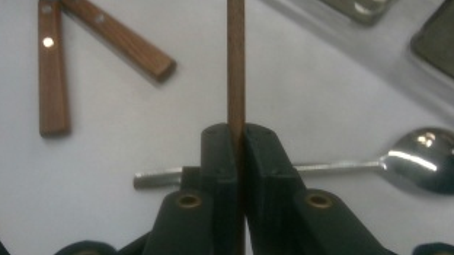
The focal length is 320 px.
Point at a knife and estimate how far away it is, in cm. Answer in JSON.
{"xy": [54, 123], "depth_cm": 17.7}
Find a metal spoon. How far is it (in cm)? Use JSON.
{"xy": [431, 161], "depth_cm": 16.7}
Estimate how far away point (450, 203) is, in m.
0.16
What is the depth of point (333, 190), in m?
0.17
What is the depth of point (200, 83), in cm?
19.4
